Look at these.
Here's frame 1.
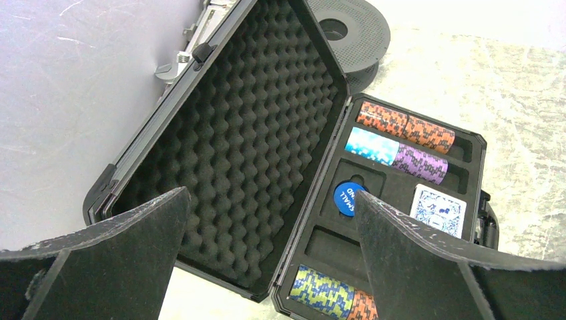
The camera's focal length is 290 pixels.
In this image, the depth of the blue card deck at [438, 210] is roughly 0.368 m.
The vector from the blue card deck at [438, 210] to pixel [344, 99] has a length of 0.206 m.
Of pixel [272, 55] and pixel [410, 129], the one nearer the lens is pixel [272, 55].
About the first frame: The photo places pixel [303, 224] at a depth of 0.364 m.
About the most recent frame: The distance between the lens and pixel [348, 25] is 0.498 m.
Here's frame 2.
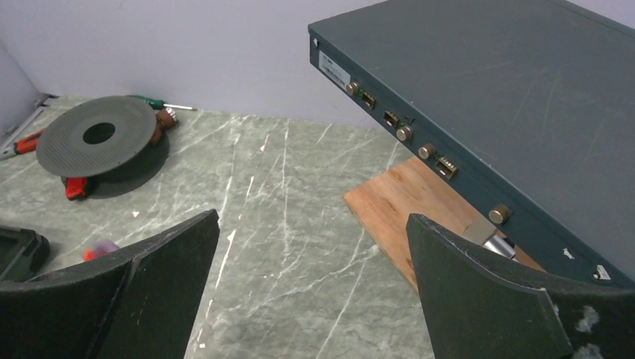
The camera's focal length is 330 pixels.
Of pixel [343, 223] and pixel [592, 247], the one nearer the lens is pixel [592, 247].
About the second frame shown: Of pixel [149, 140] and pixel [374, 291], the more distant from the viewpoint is pixel [149, 140].
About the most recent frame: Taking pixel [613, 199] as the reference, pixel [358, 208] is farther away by 0.353 m.
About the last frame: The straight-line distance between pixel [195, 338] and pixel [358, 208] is 0.310 m.
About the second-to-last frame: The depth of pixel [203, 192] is 0.284 m.
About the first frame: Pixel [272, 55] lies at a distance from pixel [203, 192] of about 0.184 m.
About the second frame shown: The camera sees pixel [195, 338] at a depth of 0.444 m.
